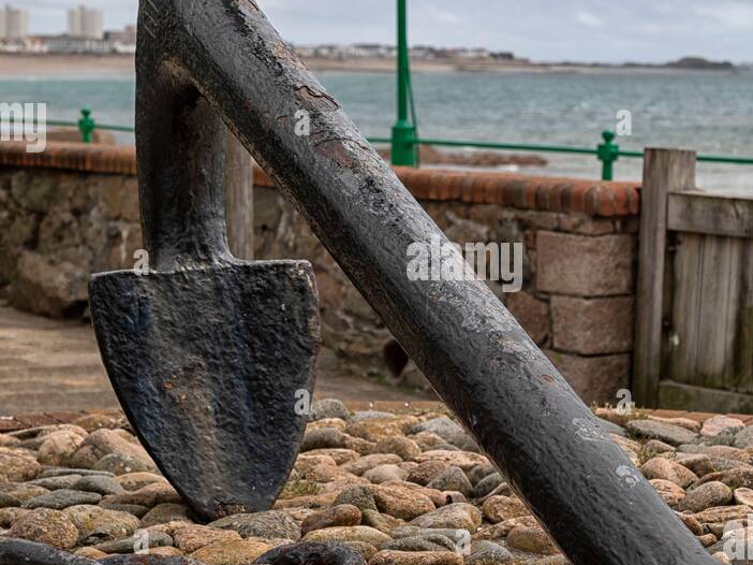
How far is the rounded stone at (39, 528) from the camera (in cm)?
317.0
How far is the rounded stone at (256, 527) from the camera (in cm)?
316.2
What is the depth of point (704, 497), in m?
3.484
